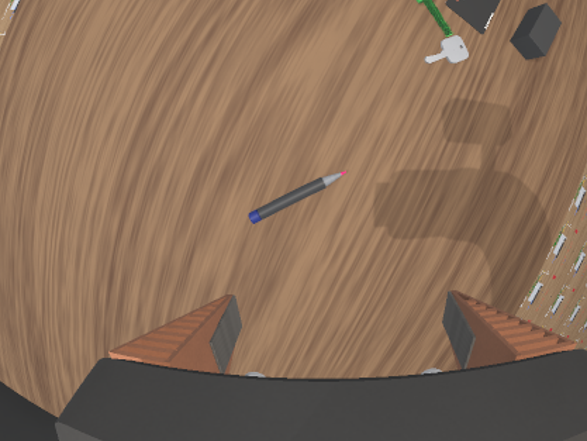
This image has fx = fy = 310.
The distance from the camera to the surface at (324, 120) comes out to 261 millimetres.
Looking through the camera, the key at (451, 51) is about 244 millimetres away.
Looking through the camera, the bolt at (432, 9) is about 225 millimetres away.
